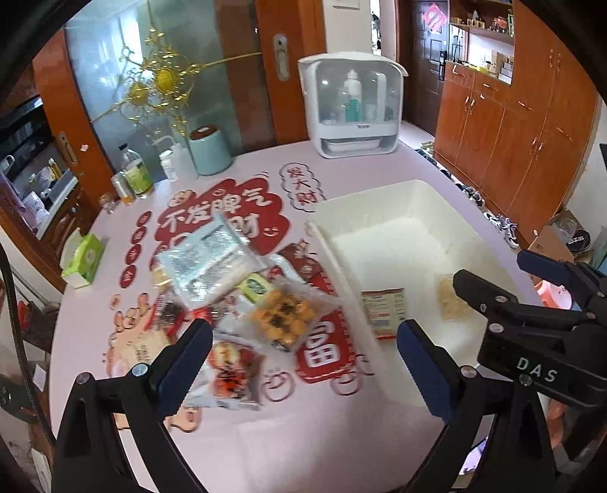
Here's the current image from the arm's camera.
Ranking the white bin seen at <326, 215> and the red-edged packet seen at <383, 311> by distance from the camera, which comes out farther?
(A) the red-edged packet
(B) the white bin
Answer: (B) the white bin
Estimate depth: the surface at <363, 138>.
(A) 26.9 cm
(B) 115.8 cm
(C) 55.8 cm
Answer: (C) 55.8 cm
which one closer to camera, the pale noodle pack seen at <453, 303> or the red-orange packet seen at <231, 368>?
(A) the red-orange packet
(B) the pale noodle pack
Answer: (A) the red-orange packet
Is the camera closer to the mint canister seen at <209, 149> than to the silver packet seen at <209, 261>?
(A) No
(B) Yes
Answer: (A) No
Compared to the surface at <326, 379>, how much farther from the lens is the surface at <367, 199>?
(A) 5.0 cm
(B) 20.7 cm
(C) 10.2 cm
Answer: (C) 10.2 cm
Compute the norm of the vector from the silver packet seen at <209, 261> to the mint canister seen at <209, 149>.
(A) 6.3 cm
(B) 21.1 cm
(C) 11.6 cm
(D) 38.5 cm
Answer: (D) 38.5 cm
